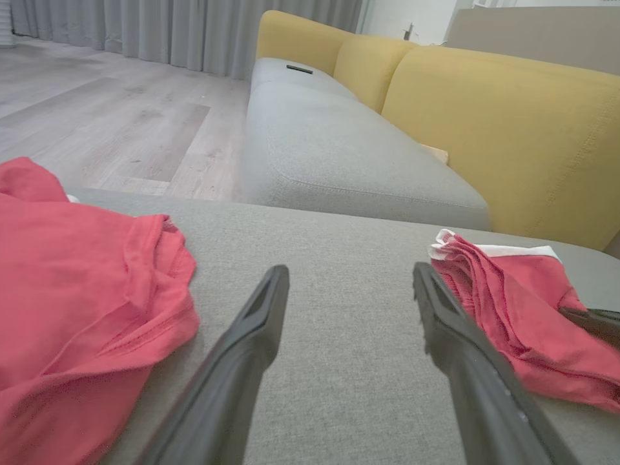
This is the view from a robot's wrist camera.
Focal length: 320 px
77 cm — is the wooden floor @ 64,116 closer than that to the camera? nope
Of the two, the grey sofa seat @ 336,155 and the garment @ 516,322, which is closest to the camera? the garment
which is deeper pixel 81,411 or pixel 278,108 pixel 278,108
